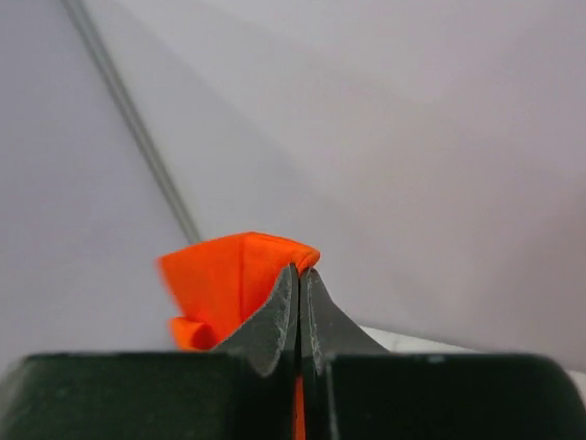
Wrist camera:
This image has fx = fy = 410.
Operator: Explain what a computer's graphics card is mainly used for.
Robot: A graphics card mainly renders images and video for output to a display.
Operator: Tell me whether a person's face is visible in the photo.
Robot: No, there is no face visible in the photo.
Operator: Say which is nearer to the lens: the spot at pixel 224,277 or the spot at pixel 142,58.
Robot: The spot at pixel 224,277
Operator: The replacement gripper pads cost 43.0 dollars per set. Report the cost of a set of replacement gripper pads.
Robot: A set of replacement gripper pads costs 43.0 dollars.
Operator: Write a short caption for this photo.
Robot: A dark gripper lifts a piece of vivid orange-red cloth in front of a pale background.
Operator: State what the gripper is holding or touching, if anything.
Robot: The gripper is pinching a piece of bright orange-red fabric between its dark fingers.
